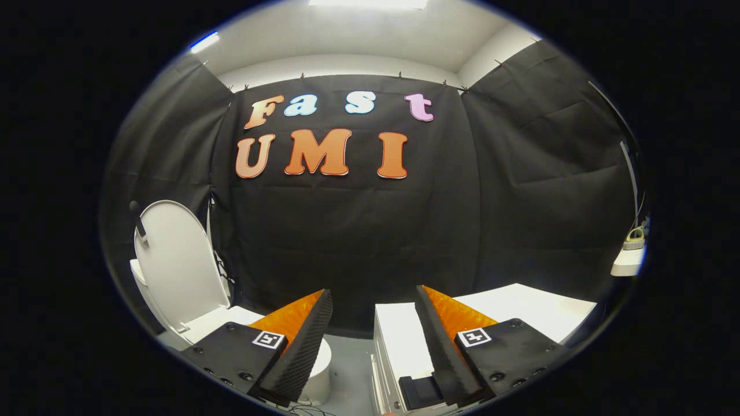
So is the surface at <284, 281> further from the camera than 100 centimeters, would you say? Return JSON.
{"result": false}
Please estimate how far the surface at <268, 219> lies from the surface at <273, 237>. I need it in centimetres. Round it. Return JSON.
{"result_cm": 9}
How far is the surface at <276, 203> from the surface at <284, 281>? I need it in centimetres. Round it. Return JSON.
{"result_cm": 39}
Tell me the distance between the camera and the surface at <278, 201>. I need it in centimetres. Round it. Return JSON.
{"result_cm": 71}
